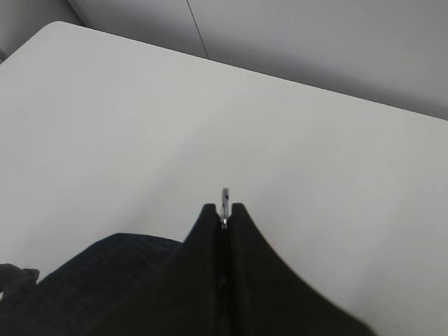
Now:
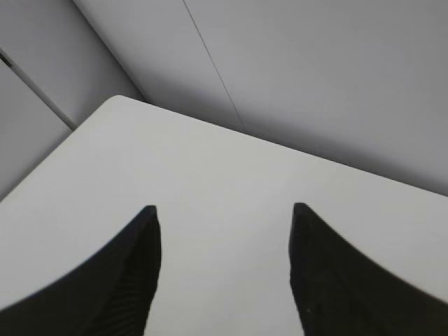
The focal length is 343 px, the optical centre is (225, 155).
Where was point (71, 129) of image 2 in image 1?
[2, 60]
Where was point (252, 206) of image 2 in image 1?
[224, 135]
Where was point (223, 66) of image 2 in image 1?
out of view
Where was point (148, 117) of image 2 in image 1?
[96, 43]
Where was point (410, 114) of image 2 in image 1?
[407, 22]
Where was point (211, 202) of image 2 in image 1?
[177, 133]
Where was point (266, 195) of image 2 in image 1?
[239, 123]
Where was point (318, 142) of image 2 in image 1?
[293, 69]
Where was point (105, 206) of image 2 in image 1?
[48, 140]
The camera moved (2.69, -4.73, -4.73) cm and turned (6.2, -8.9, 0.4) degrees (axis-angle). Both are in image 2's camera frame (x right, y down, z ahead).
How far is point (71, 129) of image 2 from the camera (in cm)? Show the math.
Match in image 1: (2, 60)
Lens distortion: small
Without the rotation = (2, 60) rotated by (-6.2, 8.9, -0.4) degrees = (75, 106)
Shift in y = 106 - 129 = -23 px
Pixels from centre = 106 - 155 = -49 px
Depth = (focal length * move down - pixels from centre * move ahead) / shift = (343 * (-4.73) - (-49) * (-4.73)) / (-23) = (-1622.39 - 231.77) / (-23) = -1854.16 / (-23) = 80.6 cm
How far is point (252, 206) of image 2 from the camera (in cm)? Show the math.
Match in image 1: (224, 135)
Lens distortion: small
Without the rotation = (224, 135) rotated by (-6.2, 8.9, -0.4) degrees = (278, 172)
Shift in y = 172 - 206 = -34 px
Pixels from centre = 172 - 155 = 17 px
Depth = (focal length * move down - pixels from centre * move ahead) / shift = (343 * (-4.73) - 17 * (-4.73)) / (-34) = (-1622.39 - (-80.41)) / (-34) = -1541.98 / (-34) = 45.4 cm
